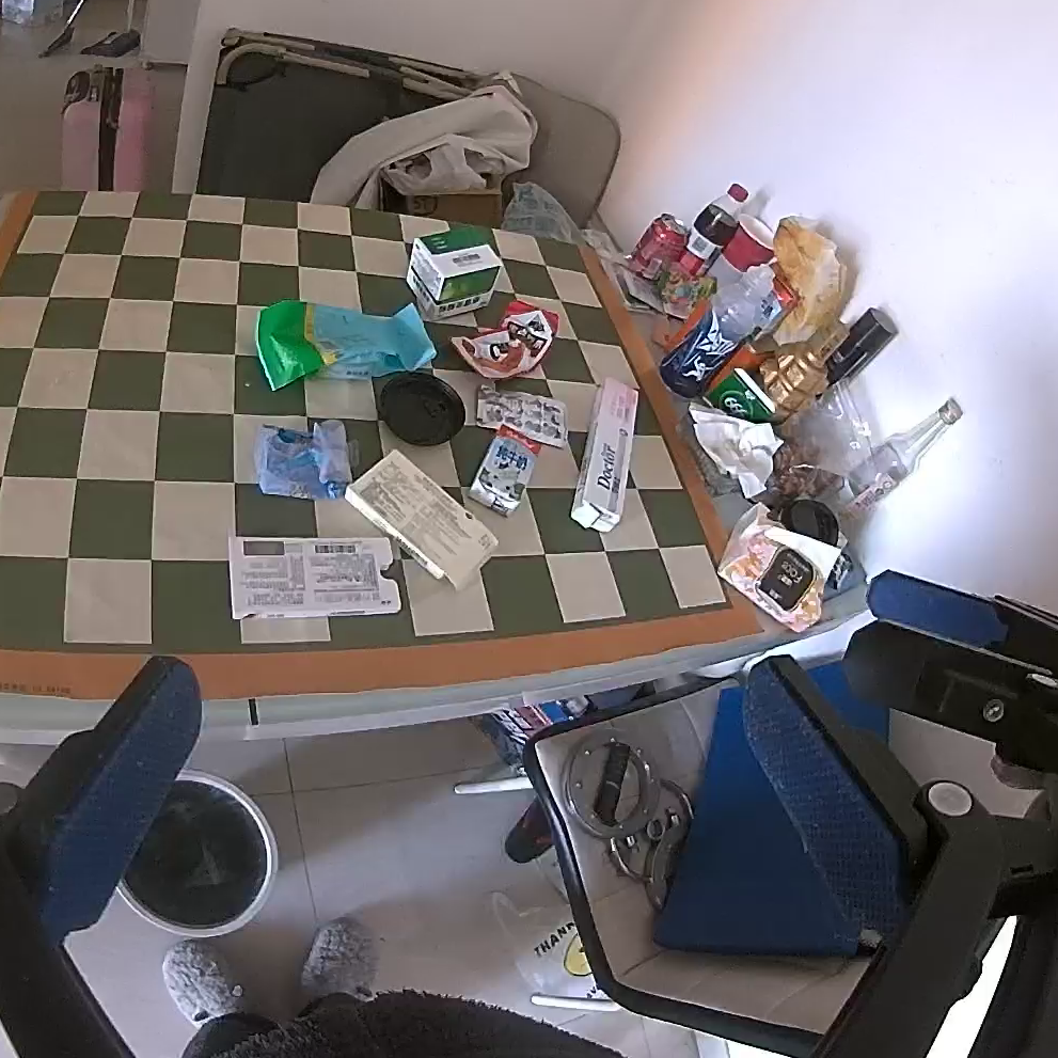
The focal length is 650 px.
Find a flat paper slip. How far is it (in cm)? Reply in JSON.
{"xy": [312, 577], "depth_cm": 57.7}
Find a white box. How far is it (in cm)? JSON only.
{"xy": [424, 515], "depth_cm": 65.9}
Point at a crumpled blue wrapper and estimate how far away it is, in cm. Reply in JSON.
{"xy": [301, 461], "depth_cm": 63.8}
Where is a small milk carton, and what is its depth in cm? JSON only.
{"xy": [504, 472], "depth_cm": 72.8}
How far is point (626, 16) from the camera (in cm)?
125.1
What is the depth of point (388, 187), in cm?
138.5
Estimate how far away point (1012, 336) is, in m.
0.614
